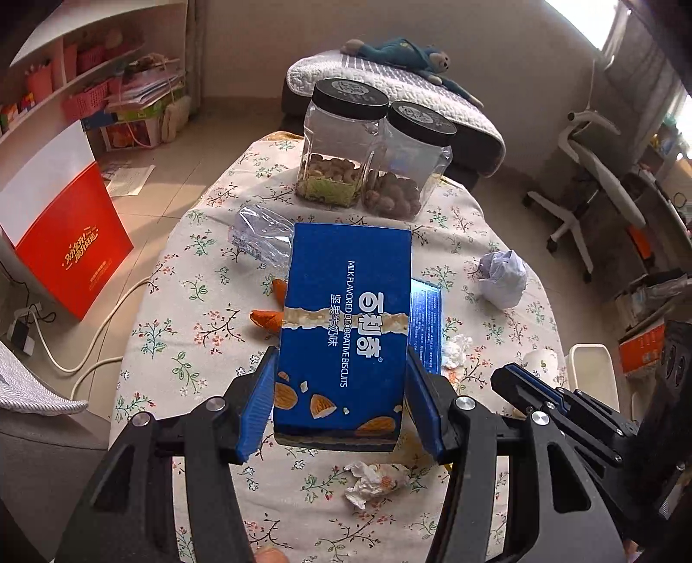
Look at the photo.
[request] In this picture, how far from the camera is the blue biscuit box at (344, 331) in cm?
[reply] 10.8 cm
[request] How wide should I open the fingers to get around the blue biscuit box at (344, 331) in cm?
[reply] 5.2 cm
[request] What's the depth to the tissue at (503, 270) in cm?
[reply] 30.1 cm
